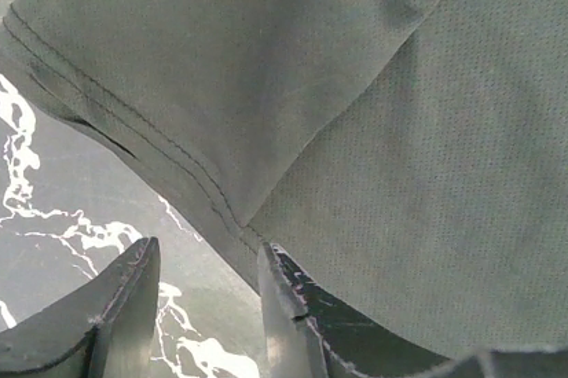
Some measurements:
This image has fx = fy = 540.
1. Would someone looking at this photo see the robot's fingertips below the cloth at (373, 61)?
yes
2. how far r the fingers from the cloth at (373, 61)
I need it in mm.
85
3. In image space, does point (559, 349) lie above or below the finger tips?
below
